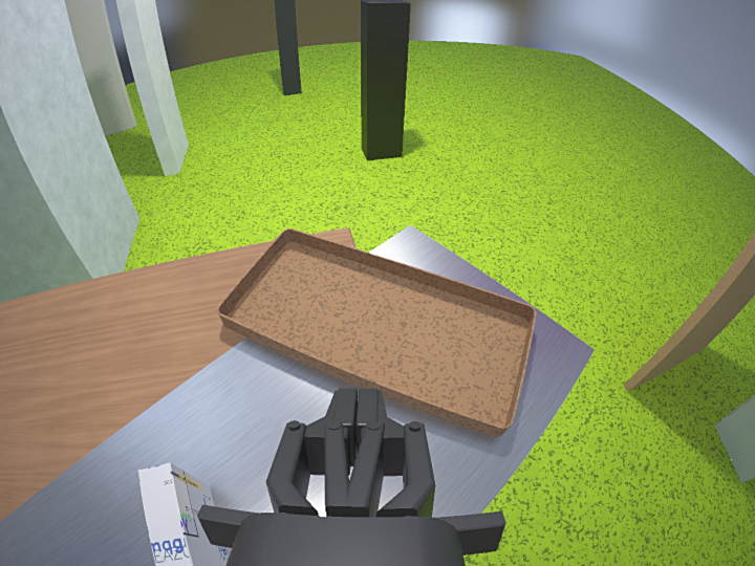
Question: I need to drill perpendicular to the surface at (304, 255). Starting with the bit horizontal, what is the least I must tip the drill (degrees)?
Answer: 90

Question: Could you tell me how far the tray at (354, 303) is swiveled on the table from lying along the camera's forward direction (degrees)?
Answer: 68

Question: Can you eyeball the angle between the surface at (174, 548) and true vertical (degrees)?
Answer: 90

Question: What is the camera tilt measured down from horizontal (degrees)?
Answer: 49

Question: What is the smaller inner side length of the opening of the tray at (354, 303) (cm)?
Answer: 12.1

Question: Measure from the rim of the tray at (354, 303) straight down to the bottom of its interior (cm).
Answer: 1.8

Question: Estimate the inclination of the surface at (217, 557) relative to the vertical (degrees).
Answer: 0

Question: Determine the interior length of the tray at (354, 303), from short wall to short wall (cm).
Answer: 26.3

